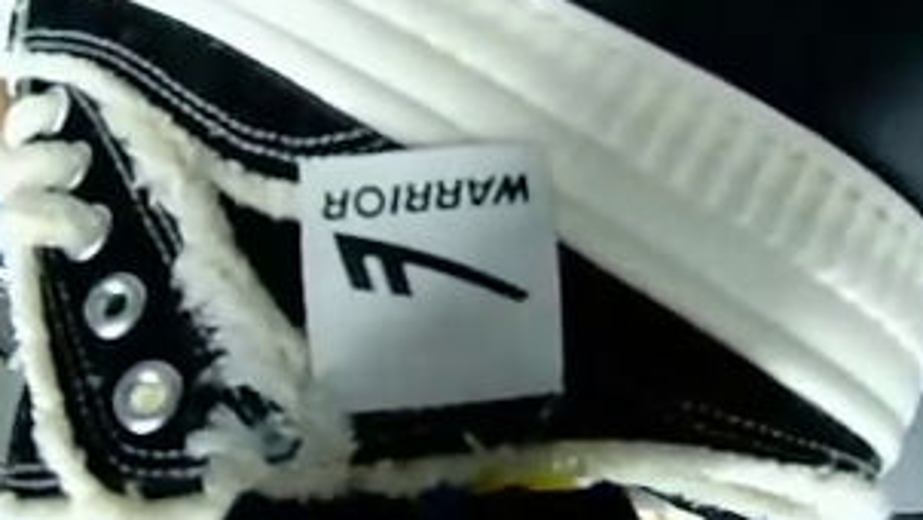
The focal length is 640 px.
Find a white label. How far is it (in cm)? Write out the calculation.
Pixel: (426, 246)
Opposite edges: (422, 151), (439, 404)
Span in the image = sqrt((439 - 422)**2 + (404 - 151)**2) = 254 px
True span ~ 3.5 cm
Distance from the camera = focal length * true span / span in the image = 640 * 3.5 / 254 = 8.8 cm
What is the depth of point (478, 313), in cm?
8.6
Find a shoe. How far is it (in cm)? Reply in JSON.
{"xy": [209, 22], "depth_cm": 10.2}
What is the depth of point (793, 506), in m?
0.078
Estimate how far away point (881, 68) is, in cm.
7.0
